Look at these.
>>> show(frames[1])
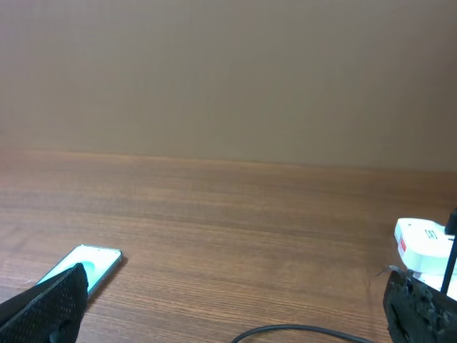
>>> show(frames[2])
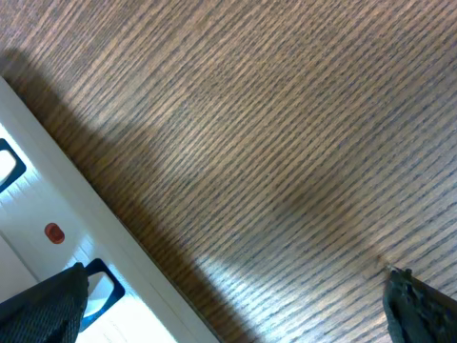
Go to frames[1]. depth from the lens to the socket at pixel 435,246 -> Approximately 30.6 cm.
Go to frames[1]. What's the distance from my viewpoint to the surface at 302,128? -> Approximately 60.2 cm.
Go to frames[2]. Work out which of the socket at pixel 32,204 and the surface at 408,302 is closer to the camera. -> The surface at 408,302.
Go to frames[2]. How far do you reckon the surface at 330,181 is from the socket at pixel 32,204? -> Approximately 10.0 cm.
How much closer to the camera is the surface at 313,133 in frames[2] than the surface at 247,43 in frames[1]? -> 45.5 cm.
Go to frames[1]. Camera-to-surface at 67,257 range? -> Approximately 38.6 cm.
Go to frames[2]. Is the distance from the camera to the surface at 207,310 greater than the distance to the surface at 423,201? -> Yep.
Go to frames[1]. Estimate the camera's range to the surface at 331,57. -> Approximately 53.7 cm.
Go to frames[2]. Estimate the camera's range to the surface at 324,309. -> Approximately 10.5 cm.
